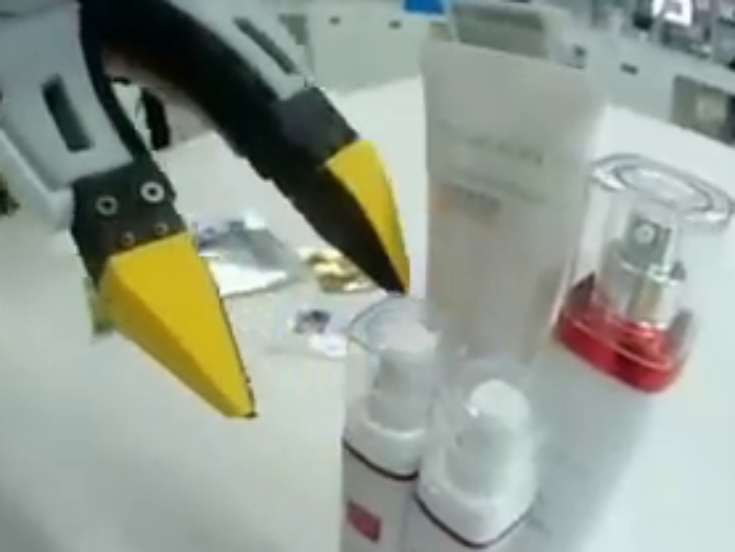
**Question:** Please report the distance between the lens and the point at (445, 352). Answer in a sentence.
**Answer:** It's 14.5 centimetres away.

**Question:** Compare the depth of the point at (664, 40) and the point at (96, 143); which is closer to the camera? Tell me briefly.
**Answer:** The point at (96, 143), by the look of it.

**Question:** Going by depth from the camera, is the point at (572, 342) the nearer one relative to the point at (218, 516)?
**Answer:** Yes.

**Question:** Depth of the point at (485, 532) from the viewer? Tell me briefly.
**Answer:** Approximately 13.4 centimetres.

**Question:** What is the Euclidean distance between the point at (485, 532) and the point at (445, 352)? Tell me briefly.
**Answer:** Best guess: 4.8 centimetres.

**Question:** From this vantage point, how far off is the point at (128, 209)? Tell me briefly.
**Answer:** 12.4 centimetres, roughly.

